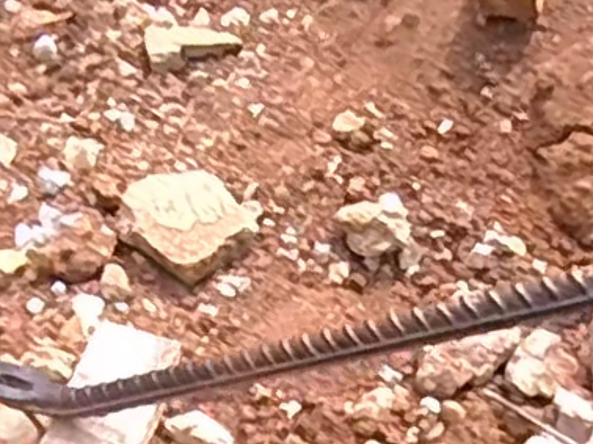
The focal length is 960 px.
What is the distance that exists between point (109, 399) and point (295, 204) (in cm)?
29.7

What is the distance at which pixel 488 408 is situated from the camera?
0.687 m

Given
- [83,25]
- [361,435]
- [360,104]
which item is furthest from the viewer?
[83,25]

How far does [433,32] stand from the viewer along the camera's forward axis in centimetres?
89.5

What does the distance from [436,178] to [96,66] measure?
1.126 ft

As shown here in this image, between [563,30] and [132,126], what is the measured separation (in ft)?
1.309

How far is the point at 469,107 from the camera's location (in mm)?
845

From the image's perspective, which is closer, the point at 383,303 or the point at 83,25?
the point at 383,303

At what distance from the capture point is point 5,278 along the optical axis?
2.432 ft

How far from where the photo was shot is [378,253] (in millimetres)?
771

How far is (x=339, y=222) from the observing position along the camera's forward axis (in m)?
0.764

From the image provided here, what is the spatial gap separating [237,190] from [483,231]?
0.205m

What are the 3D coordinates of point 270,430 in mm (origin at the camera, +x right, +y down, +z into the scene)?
(-18, 146, 676)

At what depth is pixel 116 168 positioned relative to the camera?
83.7 cm

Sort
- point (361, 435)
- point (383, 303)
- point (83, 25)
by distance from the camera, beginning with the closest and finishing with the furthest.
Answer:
point (361, 435) < point (383, 303) < point (83, 25)

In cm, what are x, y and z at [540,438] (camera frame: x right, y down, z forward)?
(16.9, 15.0, 66.4)

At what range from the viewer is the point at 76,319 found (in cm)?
70.9

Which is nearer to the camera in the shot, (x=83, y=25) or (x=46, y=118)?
(x=46, y=118)

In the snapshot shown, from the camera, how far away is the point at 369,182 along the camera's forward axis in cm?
81.1

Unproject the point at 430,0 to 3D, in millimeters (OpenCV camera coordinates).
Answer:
(128, -211, 915)

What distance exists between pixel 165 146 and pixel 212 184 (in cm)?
9.9

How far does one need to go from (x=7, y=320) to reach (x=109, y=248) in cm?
9.3

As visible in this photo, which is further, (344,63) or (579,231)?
(344,63)
